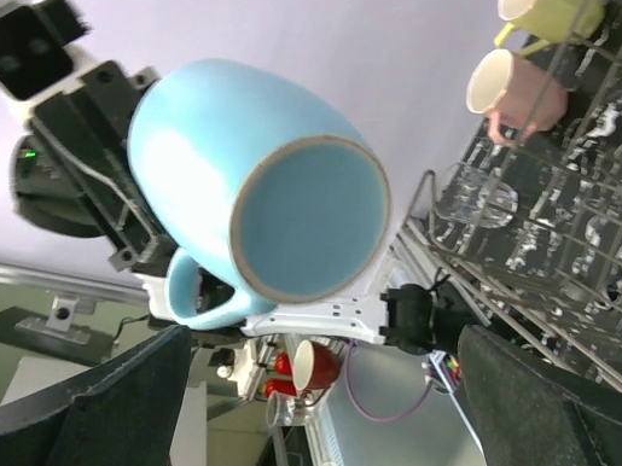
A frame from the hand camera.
If a robot cleared objects in order of distance from the camera, farthest first, would the handle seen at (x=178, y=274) be cleared before the light blue mug?
[1] no
[2] yes
Answer: [2] yes
From which side should air be blown at the handle to move it toward the photo's middle, right or left?
[1] left
[2] right
Answer: [1] left
Trimming the image upward from its lower edge, which of the light blue mug or the handle is the first to be trimmed off?
[1] the light blue mug
[2] the handle
Answer: [2] the handle
If y counts upward from the bottom of the image, does min(y of the handle, y of the light blue mug) equal the y of the handle?
[1] yes
[2] no
Answer: [1] yes
